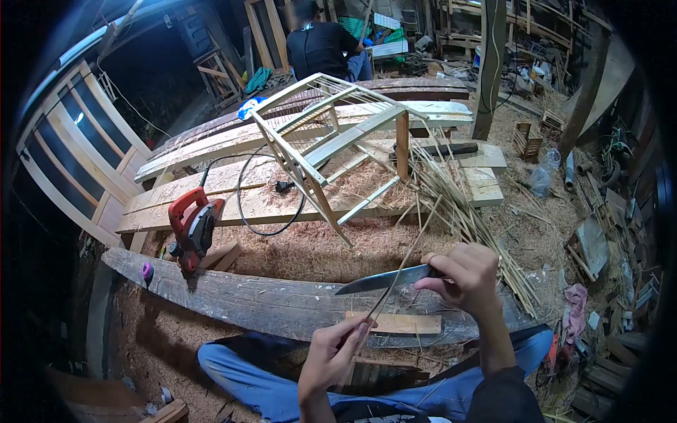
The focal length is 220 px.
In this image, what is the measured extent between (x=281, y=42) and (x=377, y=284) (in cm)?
296.4

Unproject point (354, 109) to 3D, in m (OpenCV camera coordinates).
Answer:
(0.054, -0.387, 0.734)

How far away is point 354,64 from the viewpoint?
1.27 meters

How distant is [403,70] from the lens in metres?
1.81

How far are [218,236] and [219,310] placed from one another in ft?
2.46

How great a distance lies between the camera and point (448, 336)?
1.067 ft

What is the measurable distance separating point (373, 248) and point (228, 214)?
1.935ft

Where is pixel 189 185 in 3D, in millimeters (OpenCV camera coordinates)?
(-626, -123, 739)

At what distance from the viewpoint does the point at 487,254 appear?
0.761 ft

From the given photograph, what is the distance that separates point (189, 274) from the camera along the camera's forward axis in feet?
1.63

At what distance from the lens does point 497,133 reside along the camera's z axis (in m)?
1.26

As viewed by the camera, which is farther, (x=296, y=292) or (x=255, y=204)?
(x=255, y=204)

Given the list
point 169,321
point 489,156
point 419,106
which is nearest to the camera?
point 489,156

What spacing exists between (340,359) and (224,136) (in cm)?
97.3

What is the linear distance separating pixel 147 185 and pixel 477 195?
1789 millimetres

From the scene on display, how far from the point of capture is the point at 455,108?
647mm

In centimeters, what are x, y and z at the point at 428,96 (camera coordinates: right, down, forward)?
(42.4, -56.5, 85.9)

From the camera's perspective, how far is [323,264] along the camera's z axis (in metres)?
0.88

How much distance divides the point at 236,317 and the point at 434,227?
0.89 m

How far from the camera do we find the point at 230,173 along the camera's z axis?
0.69 meters

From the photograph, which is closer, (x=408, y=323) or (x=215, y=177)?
(x=408, y=323)

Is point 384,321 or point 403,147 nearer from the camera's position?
point 384,321

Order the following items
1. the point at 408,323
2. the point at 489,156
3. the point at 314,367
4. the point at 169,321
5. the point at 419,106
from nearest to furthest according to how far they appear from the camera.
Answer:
the point at 314,367
the point at 408,323
the point at 489,156
the point at 419,106
the point at 169,321
